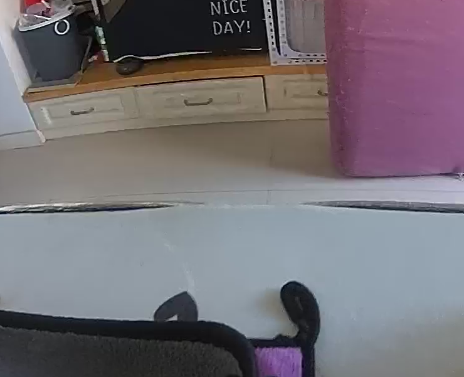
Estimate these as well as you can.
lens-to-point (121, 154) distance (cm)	175
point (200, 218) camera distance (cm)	33
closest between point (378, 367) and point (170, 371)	point (170, 371)
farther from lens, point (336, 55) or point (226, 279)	point (336, 55)
